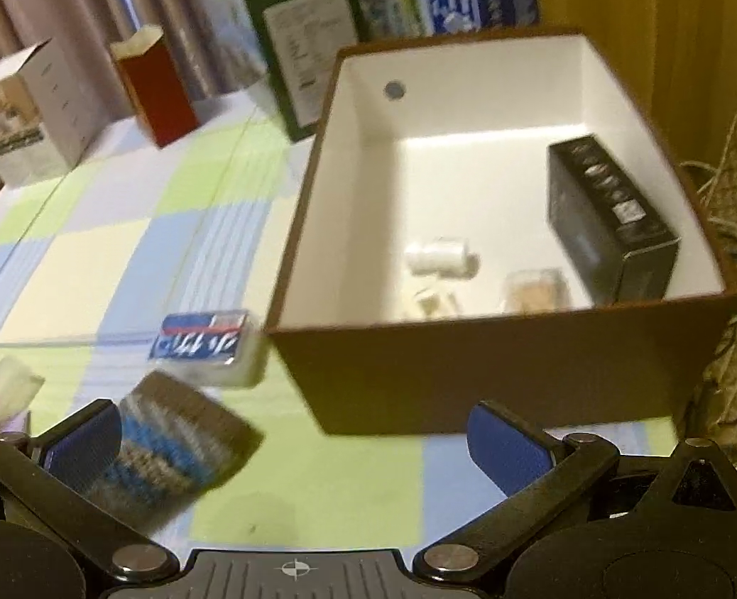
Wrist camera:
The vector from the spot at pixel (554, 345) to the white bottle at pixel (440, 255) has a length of 16 cm.
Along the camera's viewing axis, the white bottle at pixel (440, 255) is 40 cm out.
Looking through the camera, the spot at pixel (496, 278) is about 40 cm away.
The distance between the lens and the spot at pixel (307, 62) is 53 cm.
